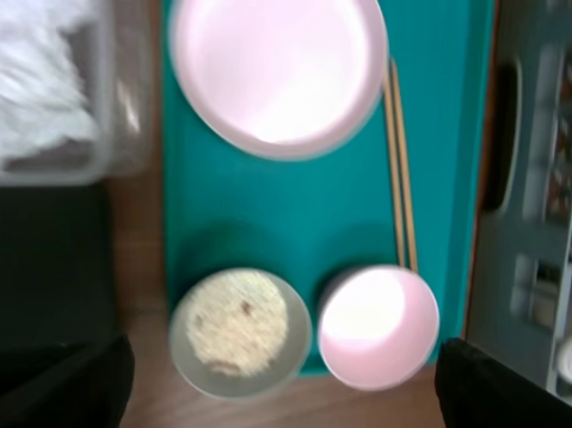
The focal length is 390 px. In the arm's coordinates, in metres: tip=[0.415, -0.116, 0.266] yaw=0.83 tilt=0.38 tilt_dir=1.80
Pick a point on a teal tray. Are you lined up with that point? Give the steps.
Teal tray: pixel (291, 219)
Going straight down, the gripper lands at: (219, 209)
Gap right in the image ≈ 0.069 m
Gap up in the image ≈ -0.010 m
Image right, in the arm's axes = (cos(yaw), sin(yaw)) = (cos(0.83), sin(0.83)) = (0.675, 0.738)
Image up, in the arm's axes = (-sin(yaw), cos(yaw)) = (-0.738, 0.675)
Move = gap right × image right + gap up × image up = 0.069 × (0.675, 0.738) + (-0.010) × (-0.738, 0.675) = (0.054, 0.044) m
New position = tip + move = (0.415, -0.116) + (0.054, 0.044) = (0.469, -0.072) m
Distance to move = √(0.054² + 0.044²) = 0.070 m
Lined up (within 0.02 m)? 0.070 ≥ 0.02, so no
